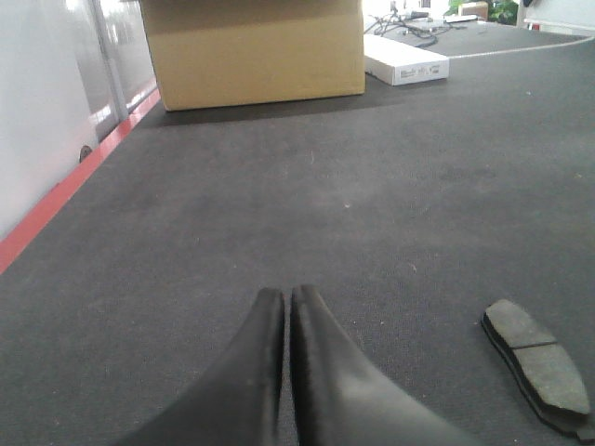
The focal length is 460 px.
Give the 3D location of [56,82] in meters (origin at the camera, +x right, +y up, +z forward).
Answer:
(-0.409, 0.214, 0.826)

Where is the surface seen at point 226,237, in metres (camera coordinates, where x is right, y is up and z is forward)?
(-0.066, -0.039, 0.508)

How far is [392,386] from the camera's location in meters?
0.074

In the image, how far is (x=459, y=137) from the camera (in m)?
0.716

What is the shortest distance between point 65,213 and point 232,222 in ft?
0.786

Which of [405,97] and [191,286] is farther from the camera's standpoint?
[405,97]

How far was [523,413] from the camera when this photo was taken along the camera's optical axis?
0.280 metres

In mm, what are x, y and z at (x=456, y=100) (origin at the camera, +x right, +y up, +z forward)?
(339, 202, 916)

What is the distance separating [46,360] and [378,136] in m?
0.576

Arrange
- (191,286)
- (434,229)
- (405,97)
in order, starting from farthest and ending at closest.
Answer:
(405,97) → (434,229) → (191,286)

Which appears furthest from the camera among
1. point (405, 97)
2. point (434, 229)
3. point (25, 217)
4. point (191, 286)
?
point (405, 97)

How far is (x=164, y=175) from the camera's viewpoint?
701 mm

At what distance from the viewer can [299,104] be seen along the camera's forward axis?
1016 mm

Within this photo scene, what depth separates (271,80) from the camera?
1.031m

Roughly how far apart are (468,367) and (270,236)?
0.245m

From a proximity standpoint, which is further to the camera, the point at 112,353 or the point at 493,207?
the point at 493,207

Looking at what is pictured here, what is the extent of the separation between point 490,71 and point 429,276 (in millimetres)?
905

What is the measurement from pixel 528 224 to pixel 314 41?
2.190ft

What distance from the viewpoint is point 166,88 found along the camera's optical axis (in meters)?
1.040

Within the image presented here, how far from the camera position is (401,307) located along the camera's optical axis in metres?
0.375

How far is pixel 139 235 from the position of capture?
1.752ft

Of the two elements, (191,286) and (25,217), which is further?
(25,217)

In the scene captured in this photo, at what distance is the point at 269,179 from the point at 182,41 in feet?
1.687
